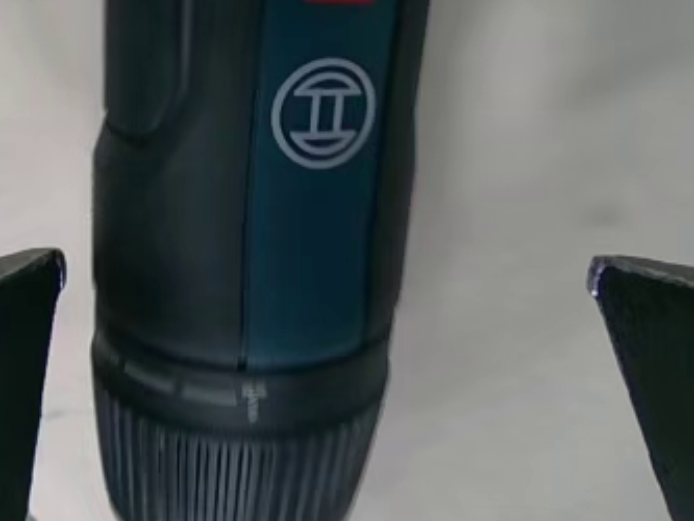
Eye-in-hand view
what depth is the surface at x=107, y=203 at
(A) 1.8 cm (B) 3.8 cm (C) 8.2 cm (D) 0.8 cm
C
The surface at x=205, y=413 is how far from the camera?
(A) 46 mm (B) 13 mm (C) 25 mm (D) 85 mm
D
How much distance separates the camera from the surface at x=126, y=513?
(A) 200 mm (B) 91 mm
B
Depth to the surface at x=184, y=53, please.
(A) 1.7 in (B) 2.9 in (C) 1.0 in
B
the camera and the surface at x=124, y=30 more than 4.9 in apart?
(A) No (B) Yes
A
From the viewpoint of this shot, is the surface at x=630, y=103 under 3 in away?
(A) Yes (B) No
B
